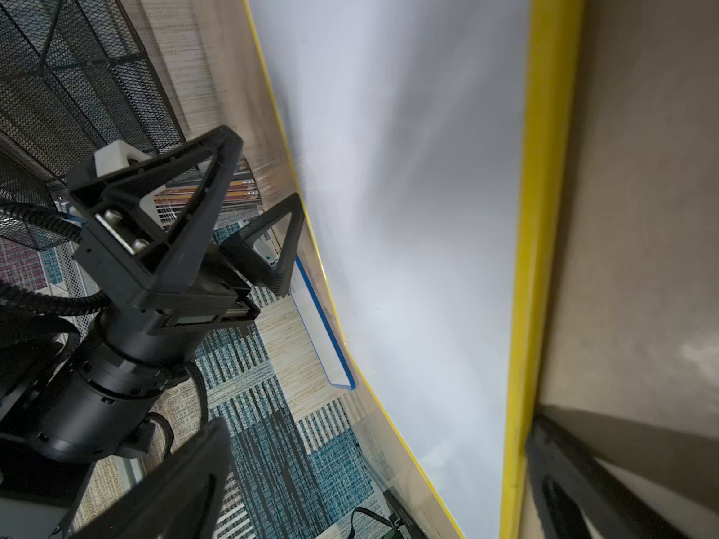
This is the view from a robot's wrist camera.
Question: I want the depth gap: how far behind point (x=446, y=334) is point (x=311, y=90)? (in metres)
Answer: 0.037 m

Question: If I'm looking through this camera, how far away is point (x=549, y=222)? (in metres)
Answer: 0.065 m

Question: Please compute the straight-line distance between point (x=311, y=90) and point (x=549, y=222). (in metres)
Answer: 0.142 m

Question: how far away is point (x=554, y=329) from the camera in this shot
(in metres)
Answer: 0.076 m

Question: What's the z-distance of point (x=639, y=320) from the camera? (in metres)
Answer: 0.058 m

